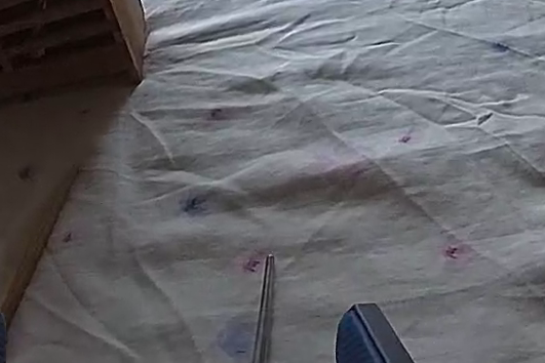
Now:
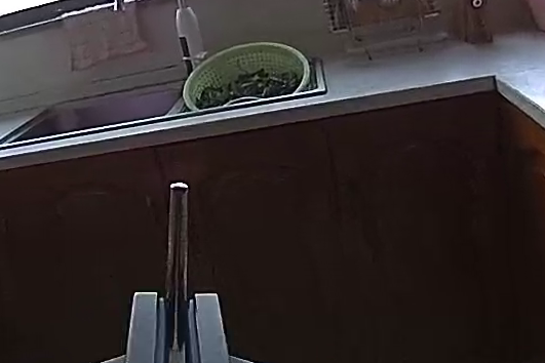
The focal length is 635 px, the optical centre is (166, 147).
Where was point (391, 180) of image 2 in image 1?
out of view
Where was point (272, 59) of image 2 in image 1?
out of view
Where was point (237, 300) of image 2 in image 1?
out of view
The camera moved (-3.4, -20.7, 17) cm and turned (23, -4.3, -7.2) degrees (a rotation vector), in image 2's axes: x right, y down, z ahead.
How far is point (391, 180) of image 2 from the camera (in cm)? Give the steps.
Same point in image 1: out of view, so can't triangulate
Depth by eye ≈ 123.5 cm
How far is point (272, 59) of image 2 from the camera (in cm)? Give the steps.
Same point in image 1: out of view, so can't triangulate
Depth by eye ≈ 154.2 cm
